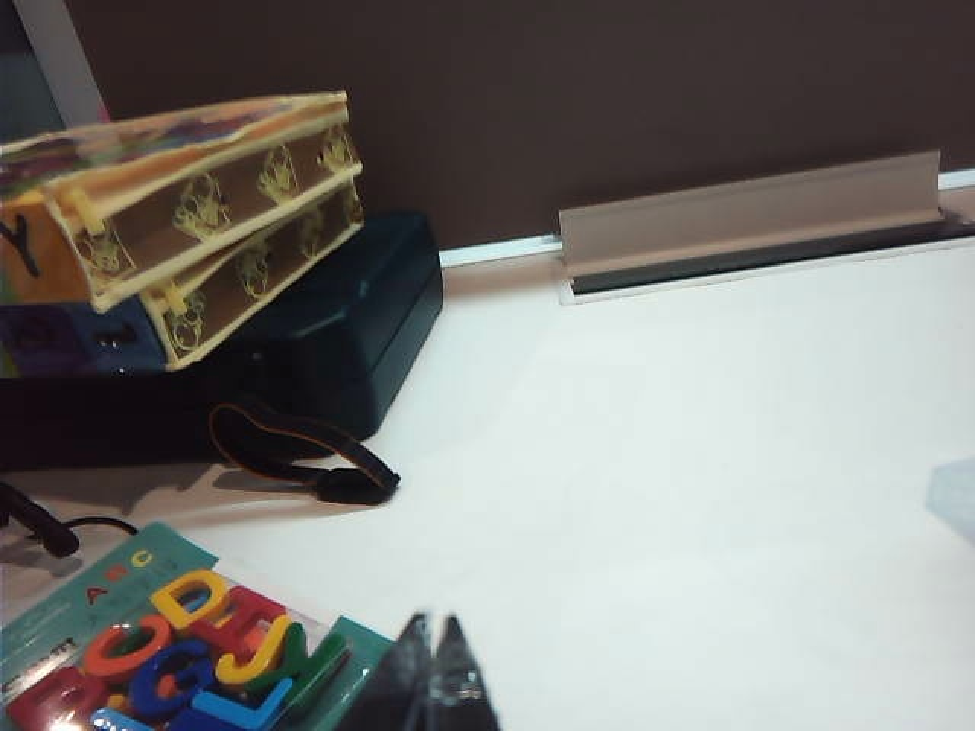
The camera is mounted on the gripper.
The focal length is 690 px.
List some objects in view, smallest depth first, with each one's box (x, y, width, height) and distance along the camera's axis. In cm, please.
- colorful magnetic letter pack: [6, 568, 344, 163]; 26.5 cm
- black wrist strap: [209, 397, 190, 109]; 42.3 cm

